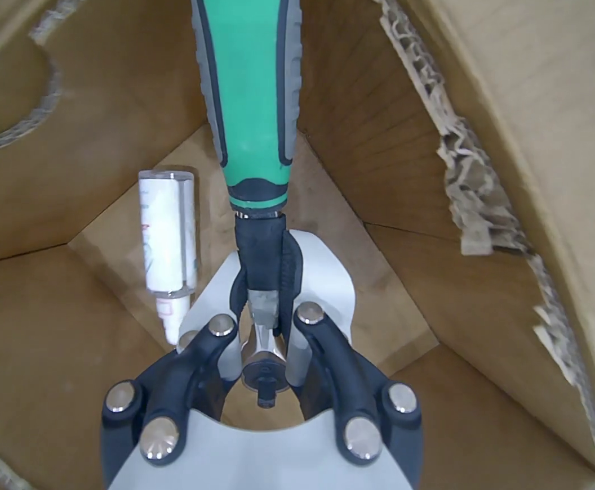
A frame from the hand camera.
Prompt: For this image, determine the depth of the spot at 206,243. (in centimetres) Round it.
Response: 24

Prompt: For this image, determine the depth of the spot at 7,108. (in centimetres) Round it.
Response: 8

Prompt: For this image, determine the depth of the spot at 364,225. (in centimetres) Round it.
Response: 26

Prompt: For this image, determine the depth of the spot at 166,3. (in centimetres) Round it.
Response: 9

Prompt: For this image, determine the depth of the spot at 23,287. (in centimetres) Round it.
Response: 16

